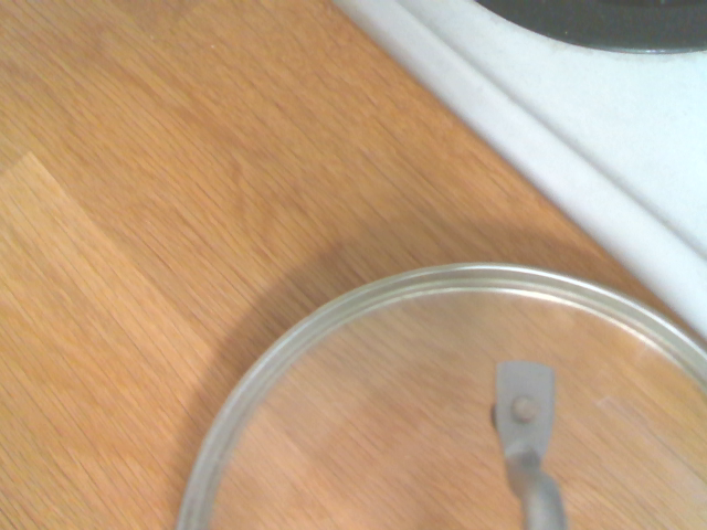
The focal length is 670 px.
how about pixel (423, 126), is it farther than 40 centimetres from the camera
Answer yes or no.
no
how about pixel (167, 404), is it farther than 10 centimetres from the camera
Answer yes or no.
yes
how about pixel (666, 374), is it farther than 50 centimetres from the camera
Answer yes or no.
no
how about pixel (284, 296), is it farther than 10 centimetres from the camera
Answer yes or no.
yes
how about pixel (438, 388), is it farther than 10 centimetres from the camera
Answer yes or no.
yes
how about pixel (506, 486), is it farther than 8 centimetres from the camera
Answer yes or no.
yes
